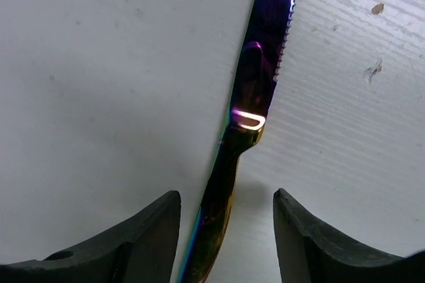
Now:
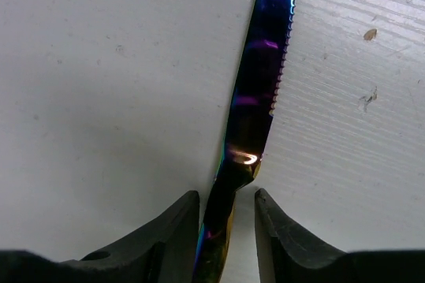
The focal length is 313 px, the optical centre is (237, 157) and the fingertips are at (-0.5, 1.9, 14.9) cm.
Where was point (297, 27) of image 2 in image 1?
out of view
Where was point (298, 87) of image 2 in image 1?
[308, 57]
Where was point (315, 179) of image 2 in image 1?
[320, 147]
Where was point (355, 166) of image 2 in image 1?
[358, 136]
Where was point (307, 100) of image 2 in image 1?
[316, 70]
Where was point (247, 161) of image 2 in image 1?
[254, 126]
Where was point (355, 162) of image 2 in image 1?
[358, 132]
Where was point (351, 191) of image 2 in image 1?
[353, 159]
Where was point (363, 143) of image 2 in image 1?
[367, 113]
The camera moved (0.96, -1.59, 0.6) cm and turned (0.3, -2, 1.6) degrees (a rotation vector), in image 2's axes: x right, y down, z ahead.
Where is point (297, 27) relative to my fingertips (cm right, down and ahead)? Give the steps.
In image 1: out of view, so can't triangulate
Depth ≈ 13.0 cm
Right of the camera = (x - centre x) · depth / focal length = (297 - 237) · 13.0 / 313 = 2.5 cm
Down from the camera = (y - centre y) · depth / focal length = (27 - 157) · 13.0 / 313 = -5.4 cm
From the fingertips = (right, down, depth) - fingertips = (2.5, -5.4, 13.0) - (-0.5, 1.9, 14.9) = (3.0, -7.3, -1.9) cm
Would closing now pinch that exact spot? no
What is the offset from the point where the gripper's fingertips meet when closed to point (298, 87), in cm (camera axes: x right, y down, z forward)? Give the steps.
In image 1: (308, 57)
Lens distortion: small
Without the rotation = (308, 57) rotated by (-0.3, 2, -1.6) degrees = (317, 56)
Shift in y = 56 - 87 = -31 px
Pixels from centre = 56 - 157 = -101 px
Depth = (focal length · move down - pixels from centre · move ahead) / shift = (313 · (-1.59) - (-101) · 0.6) / (-31) = (-497.67 - (-60.6)) / (-31) = -437.07 / (-31) = 14.1 cm
Right of the camera = (x - centre x) · depth / focal length = (298 - 237) · 14.1 / 313 = 2.7 cm
Down from the camera = (y - centre y) · depth / focal length = (87 - 157) · 14.1 / 313 = -3.2 cm
From the fingertips = (right, down, depth) - fingertips = (2.7, -3.2, 14.1) - (-0.5, 1.9, 14.9) = (3.2, -5.1, -0.8) cm
Would closing now pinch that exact spot? no
